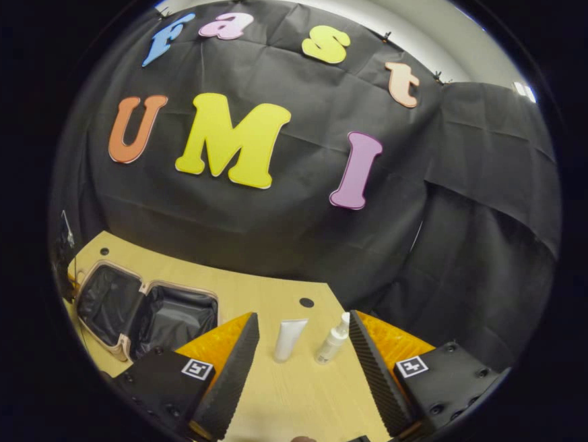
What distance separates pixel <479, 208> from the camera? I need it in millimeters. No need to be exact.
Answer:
629 mm
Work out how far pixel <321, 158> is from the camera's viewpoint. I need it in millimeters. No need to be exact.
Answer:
691 mm
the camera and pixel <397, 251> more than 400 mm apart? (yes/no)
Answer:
yes
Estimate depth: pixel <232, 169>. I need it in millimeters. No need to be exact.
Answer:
659 mm
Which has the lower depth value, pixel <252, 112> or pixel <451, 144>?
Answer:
pixel <252, 112>
